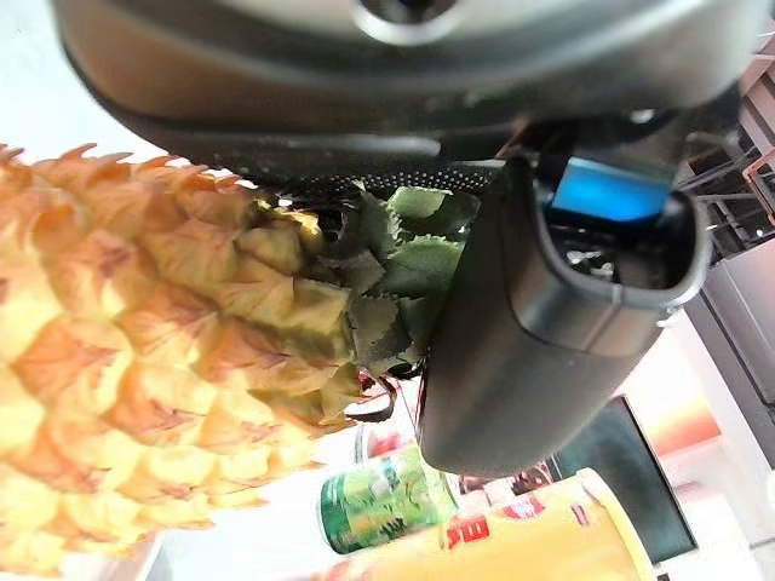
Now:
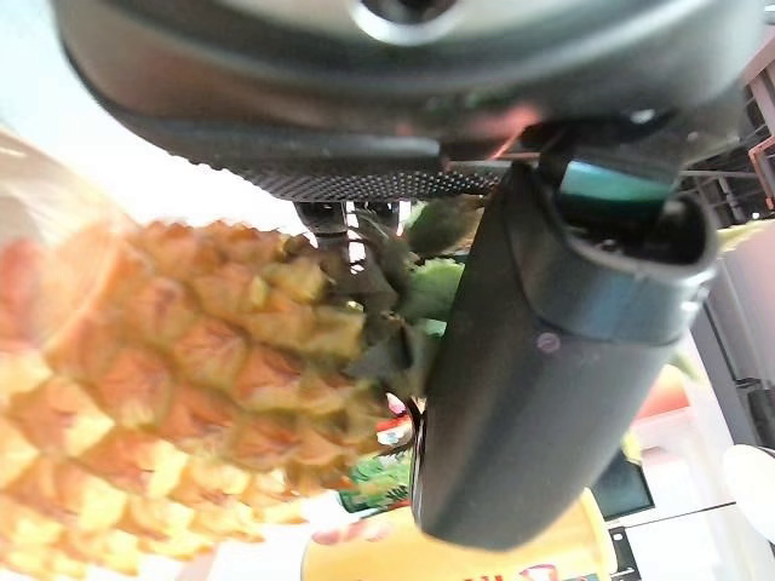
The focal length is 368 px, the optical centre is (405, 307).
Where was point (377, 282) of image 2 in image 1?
moved
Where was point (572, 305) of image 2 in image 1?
on the gripper
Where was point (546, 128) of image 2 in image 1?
on the gripper
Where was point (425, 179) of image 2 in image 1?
on the gripper
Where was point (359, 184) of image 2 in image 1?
on the gripper
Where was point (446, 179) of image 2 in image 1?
on the gripper
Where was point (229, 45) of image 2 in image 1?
on the gripper
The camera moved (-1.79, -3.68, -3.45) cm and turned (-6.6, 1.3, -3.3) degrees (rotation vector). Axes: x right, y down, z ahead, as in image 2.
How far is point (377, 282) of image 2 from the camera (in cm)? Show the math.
Match in image 1: it moved, so can't triangulate
Estimated depth ≈ 8.7 cm
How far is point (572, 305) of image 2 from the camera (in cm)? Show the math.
Match in image 1: it moves with the camera, so can't triangulate
Estimated depth ≈ 4.9 cm
